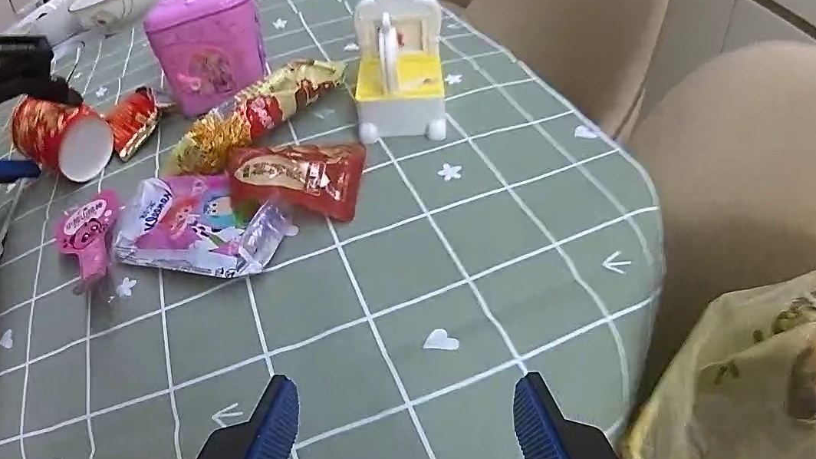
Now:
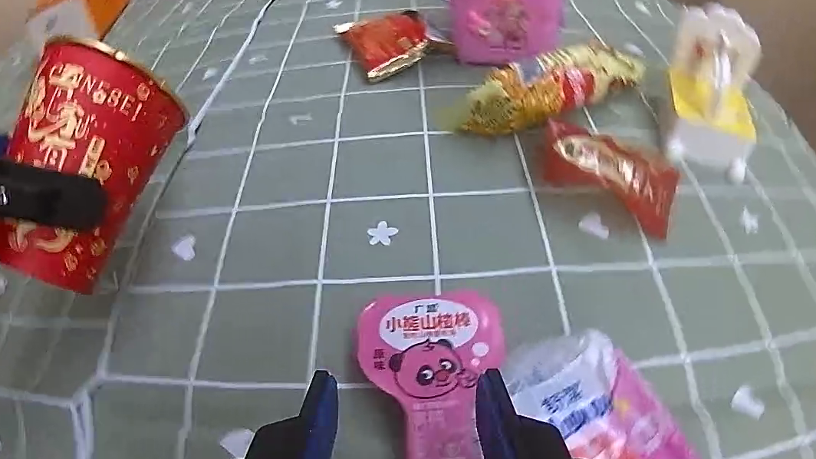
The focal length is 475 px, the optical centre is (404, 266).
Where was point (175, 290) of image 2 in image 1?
[5, 373]
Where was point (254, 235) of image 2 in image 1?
[46, 316]
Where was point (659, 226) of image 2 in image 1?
[341, 210]
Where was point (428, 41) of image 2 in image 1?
[157, 109]
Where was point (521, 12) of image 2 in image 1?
[219, 60]
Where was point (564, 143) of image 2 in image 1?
[242, 168]
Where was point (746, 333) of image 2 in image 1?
[443, 278]
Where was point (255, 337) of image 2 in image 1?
[54, 391]
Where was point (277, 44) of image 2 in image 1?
hidden
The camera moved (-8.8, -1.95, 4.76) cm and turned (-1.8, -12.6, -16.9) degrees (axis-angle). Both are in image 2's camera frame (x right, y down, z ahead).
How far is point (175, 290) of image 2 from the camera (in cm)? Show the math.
Match in image 1: (5, 373)
Lens distortion: too large to triangulate
Depth ~ 20.2 cm
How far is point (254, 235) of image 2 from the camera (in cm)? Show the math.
Match in image 1: (46, 316)
Lens distortion: too large to triangulate
Depth ~ 21.9 cm
